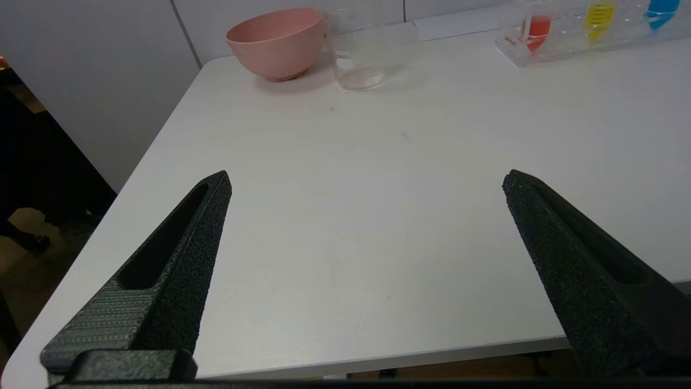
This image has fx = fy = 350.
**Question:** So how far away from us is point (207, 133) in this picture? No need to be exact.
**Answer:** I'd estimate 44cm.

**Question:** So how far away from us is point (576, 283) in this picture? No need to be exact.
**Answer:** I'd estimate 8cm.

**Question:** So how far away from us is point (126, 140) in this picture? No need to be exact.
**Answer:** I'd estimate 84cm.

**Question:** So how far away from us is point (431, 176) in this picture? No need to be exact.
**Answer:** I'd estimate 32cm.

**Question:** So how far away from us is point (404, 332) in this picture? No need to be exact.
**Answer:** I'd estimate 22cm.

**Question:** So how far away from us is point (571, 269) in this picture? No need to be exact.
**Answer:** I'd estimate 8cm.

